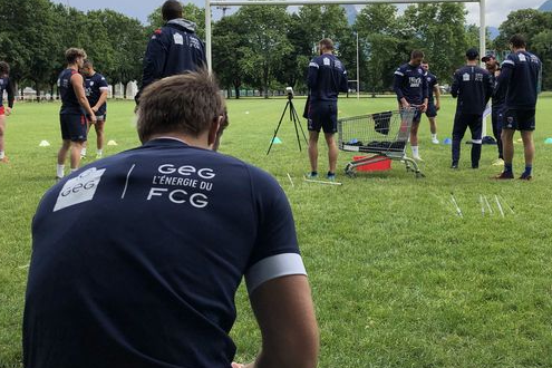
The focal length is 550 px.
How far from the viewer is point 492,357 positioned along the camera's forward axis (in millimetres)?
3141

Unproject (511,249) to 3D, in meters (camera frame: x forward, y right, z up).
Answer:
(5.02, 2.19, -0.61)

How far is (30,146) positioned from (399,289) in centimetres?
1311

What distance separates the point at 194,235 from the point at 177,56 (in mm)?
4926

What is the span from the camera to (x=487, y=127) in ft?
63.8

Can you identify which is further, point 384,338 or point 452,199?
point 452,199

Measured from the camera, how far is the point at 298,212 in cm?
670

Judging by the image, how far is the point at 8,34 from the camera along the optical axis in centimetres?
6665

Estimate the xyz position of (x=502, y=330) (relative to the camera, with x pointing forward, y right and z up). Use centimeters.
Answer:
(345, 144, -94)

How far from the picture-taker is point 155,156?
159 centimetres

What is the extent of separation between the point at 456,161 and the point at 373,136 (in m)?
1.86

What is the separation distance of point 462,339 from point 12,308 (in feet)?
10.2

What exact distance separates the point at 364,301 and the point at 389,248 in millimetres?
1350

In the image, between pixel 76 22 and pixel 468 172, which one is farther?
pixel 76 22

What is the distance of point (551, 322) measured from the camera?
3544 mm

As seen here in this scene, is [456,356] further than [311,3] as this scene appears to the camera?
No

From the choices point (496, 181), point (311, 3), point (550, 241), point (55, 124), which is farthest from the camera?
point (55, 124)

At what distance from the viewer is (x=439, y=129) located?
19.5 meters

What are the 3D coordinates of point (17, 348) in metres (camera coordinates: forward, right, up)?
(3.42, -1.57, -1.00)

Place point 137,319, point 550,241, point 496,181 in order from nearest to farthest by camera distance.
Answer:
point 137,319, point 550,241, point 496,181

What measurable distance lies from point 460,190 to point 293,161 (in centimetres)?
413

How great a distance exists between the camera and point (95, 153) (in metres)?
13.0

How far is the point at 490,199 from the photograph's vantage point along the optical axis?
7137 millimetres
